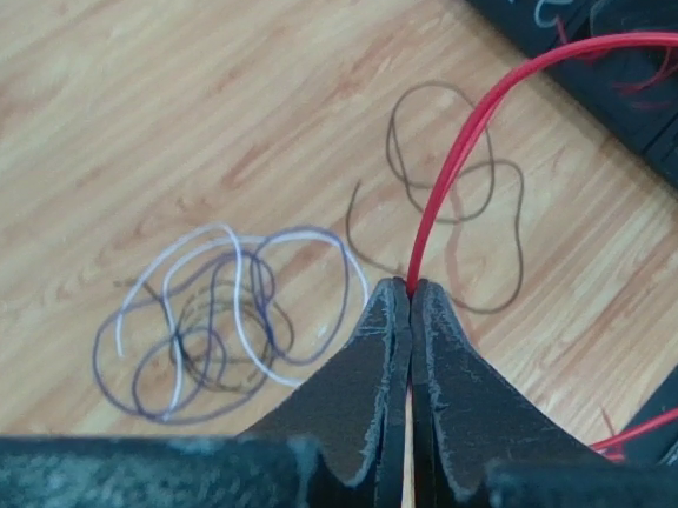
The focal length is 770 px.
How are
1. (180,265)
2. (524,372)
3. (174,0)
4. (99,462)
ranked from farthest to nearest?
(174,0) → (180,265) → (524,372) → (99,462)

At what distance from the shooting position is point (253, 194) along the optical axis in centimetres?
64.3

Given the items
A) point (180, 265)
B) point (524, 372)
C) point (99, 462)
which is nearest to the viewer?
point (99, 462)

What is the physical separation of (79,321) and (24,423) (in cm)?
8.1

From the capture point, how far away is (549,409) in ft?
1.86

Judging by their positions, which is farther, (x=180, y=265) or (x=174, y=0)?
(x=174, y=0)

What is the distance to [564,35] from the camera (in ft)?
2.06

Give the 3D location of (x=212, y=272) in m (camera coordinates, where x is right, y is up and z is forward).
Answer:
(-0.098, -0.014, 0.618)

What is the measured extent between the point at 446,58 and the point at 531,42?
80mm

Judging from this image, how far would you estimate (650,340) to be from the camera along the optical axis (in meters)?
0.58

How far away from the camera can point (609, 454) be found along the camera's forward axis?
1.815ft

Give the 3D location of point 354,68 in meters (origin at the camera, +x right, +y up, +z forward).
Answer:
(0.016, 0.169, 0.688)

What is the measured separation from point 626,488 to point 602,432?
1.880 feet

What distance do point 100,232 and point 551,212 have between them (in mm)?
369

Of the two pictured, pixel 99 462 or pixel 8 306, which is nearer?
pixel 99 462

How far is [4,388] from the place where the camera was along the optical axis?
58.7 cm

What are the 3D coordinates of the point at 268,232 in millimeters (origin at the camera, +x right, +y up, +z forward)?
(-55, 18, 629)

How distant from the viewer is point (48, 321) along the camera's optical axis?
605mm

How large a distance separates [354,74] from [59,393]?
1.167 ft

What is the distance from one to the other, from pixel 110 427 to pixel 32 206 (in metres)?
0.20

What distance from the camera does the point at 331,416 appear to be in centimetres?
8.3

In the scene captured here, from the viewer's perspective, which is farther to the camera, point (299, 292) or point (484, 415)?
point (299, 292)

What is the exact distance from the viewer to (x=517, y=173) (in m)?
0.64
